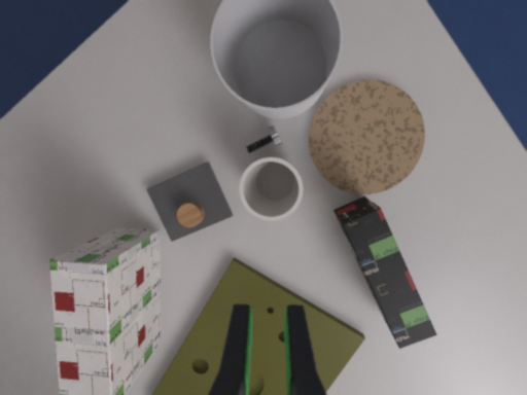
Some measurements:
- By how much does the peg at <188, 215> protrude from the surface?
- 1.2 centimeters.
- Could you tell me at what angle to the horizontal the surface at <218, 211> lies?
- 0°.
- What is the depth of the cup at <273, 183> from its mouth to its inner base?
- 5.7 centimeters.
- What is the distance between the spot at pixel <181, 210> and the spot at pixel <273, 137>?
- 10.8 centimeters.
